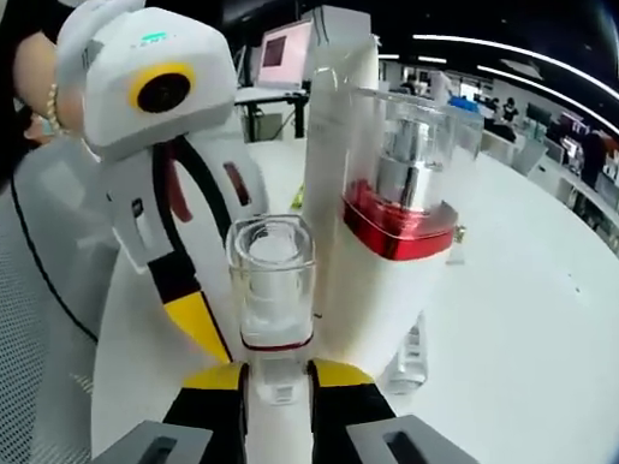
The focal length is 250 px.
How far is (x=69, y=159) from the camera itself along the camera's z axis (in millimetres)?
229

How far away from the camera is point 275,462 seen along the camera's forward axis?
10.2cm

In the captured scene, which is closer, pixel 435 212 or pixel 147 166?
pixel 435 212

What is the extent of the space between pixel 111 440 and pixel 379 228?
205 millimetres

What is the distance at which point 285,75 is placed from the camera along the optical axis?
71.2 centimetres

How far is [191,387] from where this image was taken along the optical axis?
0.072 meters

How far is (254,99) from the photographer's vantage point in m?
0.619

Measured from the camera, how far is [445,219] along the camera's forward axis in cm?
7.9

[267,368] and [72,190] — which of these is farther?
[72,190]

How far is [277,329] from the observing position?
89mm

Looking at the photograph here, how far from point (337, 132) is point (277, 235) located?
0.053 m

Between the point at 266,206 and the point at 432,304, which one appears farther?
the point at 432,304

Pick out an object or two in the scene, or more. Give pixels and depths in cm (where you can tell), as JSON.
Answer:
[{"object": "small bottle", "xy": [272, 286], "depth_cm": 8.1}, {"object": "larger bottle", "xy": [396, 226], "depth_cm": 7.6}, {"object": "white tabletop", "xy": [547, 358]}]

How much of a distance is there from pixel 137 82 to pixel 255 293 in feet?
0.298

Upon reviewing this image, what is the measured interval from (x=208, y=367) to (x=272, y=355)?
3.71 inches

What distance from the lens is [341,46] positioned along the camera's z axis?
0.285 ft

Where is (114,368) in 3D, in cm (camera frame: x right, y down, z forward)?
(-14.9, 10.5, 13.4)

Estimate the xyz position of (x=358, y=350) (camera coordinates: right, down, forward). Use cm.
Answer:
(2.4, 5.4, 10.8)
